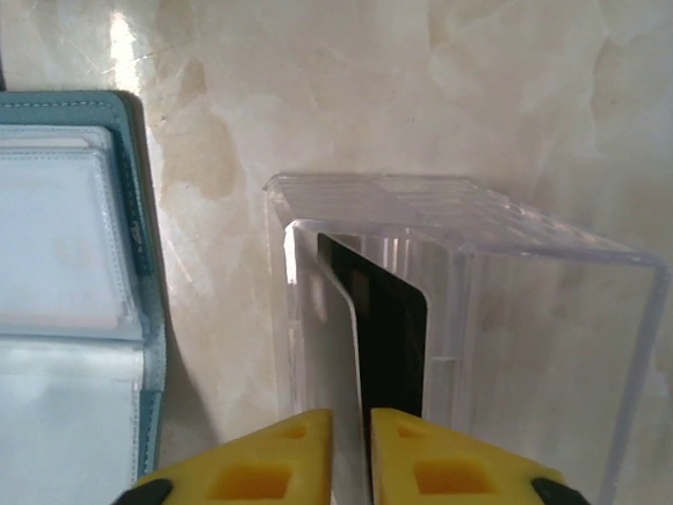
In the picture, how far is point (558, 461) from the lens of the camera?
15.7 centimetres

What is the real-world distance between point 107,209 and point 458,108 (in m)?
0.11

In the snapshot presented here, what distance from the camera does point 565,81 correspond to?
120mm

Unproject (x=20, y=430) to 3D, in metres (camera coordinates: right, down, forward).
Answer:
(-0.111, 0.062, 0.161)

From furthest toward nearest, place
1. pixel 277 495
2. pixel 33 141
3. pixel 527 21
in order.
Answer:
pixel 33 141, pixel 527 21, pixel 277 495

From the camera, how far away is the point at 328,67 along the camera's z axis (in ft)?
0.42

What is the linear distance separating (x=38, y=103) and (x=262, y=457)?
12.8 cm

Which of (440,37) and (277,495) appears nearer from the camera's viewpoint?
(277,495)

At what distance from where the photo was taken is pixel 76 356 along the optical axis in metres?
0.16

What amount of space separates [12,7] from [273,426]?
14.1 centimetres

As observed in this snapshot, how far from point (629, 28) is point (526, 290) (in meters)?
0.07

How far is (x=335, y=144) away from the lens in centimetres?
13.3

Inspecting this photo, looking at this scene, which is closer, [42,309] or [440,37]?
[440,37]

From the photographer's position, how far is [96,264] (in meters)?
0.14

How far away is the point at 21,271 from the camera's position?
5.81 inches

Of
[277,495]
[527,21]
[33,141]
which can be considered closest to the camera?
[277,495]

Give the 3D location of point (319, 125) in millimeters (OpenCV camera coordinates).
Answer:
(-5, -36, 132)

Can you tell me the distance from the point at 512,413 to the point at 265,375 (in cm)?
8.7

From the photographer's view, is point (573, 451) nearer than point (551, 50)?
No

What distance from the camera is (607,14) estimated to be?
0.11 meters

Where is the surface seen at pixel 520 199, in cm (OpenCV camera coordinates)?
(5.3, -1.5, 13.1)

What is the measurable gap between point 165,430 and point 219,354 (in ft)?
0.14

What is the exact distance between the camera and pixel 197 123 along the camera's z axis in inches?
5.41
